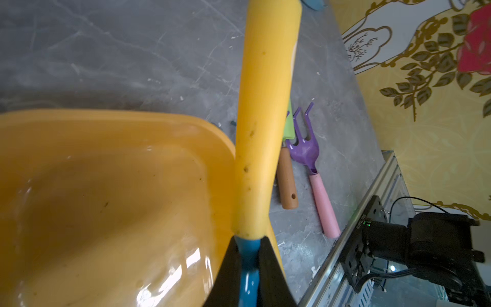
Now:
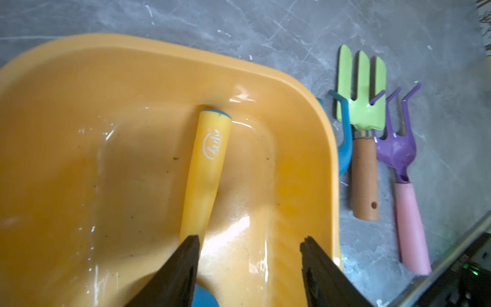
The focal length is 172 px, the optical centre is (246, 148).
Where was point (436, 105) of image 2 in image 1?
[329, 113]
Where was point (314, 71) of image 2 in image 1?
[237, 102]
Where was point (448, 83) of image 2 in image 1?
[334, 96]
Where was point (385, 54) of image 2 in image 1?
hidden
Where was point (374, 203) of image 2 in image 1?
[293, 195]
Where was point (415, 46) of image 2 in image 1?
[308, 73]
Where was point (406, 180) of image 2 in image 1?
[315, 172]
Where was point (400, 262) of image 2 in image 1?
[323, 233]
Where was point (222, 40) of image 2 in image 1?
[153, 87]
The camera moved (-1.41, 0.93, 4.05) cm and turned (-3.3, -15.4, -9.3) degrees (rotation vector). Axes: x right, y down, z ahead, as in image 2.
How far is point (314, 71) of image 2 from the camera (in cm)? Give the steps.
Match in image 1: (237, 102)
Lens distortion: small, but non-square pixels can throw off triangulation
Depth ≈ 19.1 cm
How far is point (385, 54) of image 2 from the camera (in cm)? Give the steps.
Match in image 1: hidden, so can't triangulate
Depth ≈ 23.2 cm
